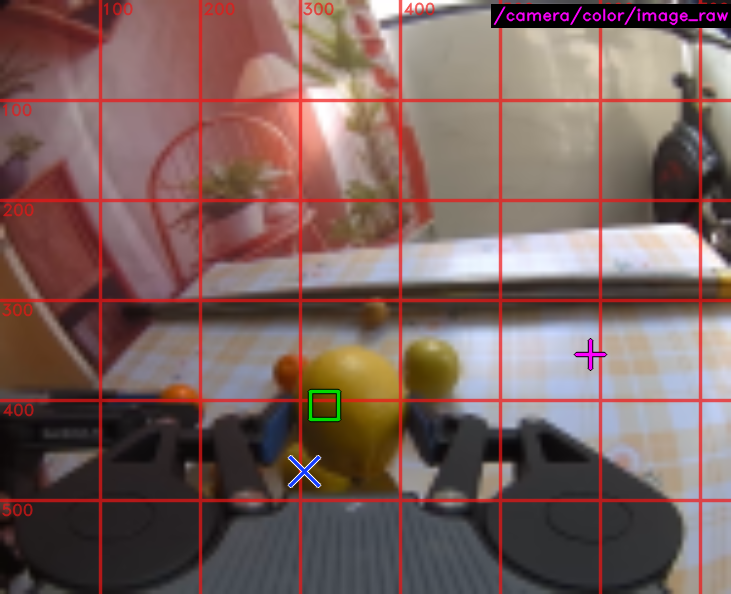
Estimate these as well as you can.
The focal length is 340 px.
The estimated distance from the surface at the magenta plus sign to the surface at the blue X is 23.8 centimeters.
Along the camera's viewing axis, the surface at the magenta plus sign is 23.1 centimeters out.
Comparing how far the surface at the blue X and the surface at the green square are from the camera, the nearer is the surface at the green square.
